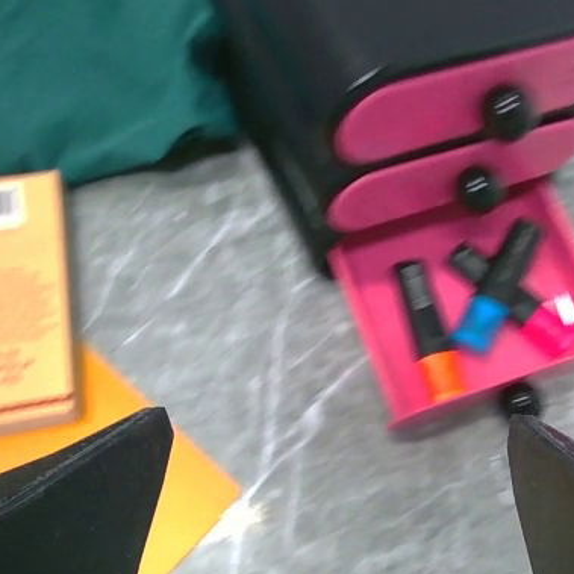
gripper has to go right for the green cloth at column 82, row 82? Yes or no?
No
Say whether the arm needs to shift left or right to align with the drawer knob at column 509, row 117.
Should be right.
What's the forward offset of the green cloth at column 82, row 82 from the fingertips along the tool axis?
Approx. 33.7 cm.
